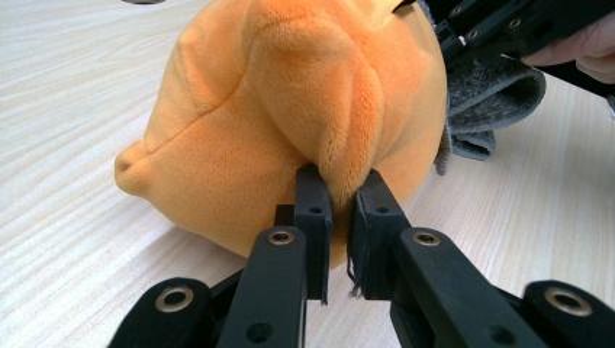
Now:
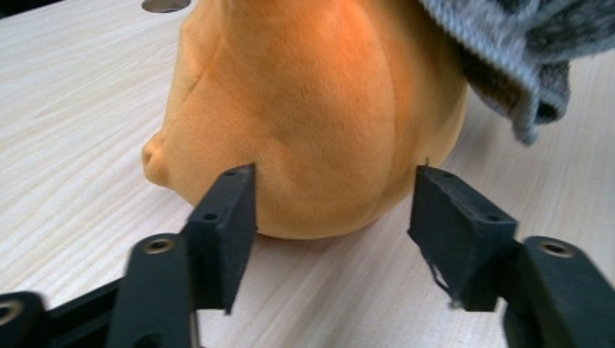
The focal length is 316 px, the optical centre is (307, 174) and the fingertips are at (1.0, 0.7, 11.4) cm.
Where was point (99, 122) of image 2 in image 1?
[57, 113]
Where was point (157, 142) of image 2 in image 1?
[140, 153]
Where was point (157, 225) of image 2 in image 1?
[118, 230]
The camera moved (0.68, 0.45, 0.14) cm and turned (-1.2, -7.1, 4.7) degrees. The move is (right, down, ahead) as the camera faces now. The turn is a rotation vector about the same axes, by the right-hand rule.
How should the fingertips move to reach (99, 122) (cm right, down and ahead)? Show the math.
Match in image 1: (57, 113)
Lens distortion: small
With the camera's turn undone = (57, 113) rotated by (1.2, 7.1, -4.7) degrees = (111, 129)
Shift in x = 111 − 99 = 12 px
Pixels from centre = 111 − 307 = -196 px
Depth = (focal length × move right − pixels from centre × move ahead) / shift = (316 × 0.68 − (-196) × 0.14) / 12 = (214.88 − (-27.44)) / 12 = 242.32 / 12 = 20.2 cm
Right of the camera ≈ -13.5 cm
Down from the camera ≈ -3.3 cm
From the fingertips = (right, down, depth) − fingertips = (-13.5, -3.3, 20.2) − (1.0, 0.7, 11.4) = (-14.5, -4.0, 8.8) cm
Between the fingers? no
